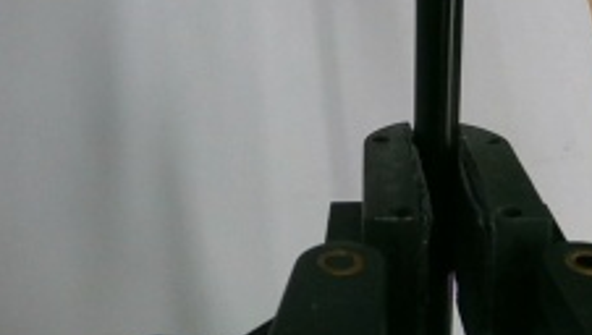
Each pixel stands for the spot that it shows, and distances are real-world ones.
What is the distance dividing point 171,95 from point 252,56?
3.2cm

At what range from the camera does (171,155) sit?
151 mm

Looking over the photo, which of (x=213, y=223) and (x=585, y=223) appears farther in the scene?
(x=585, y=223)

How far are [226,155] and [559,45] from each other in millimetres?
263

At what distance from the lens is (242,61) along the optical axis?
0.564 feet

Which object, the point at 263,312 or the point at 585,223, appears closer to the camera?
the point at 263,312

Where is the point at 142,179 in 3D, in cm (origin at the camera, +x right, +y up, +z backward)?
(-3.6, -0.3, -14.4)

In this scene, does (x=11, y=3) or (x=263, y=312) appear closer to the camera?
(x=11, y=3)

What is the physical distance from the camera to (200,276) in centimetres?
14.7

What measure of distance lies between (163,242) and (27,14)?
60 mm

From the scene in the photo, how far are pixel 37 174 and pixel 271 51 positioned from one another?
3.08 inches

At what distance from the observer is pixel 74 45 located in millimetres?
141

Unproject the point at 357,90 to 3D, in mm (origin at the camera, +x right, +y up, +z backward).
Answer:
(22, 28, -202)

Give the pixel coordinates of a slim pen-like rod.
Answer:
(433, 22)

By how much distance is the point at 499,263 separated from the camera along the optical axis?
6.9 centimetres

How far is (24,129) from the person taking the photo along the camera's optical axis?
0.428ft

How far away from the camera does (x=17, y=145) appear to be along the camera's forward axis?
12.9 centimetres

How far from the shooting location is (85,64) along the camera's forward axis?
142mm
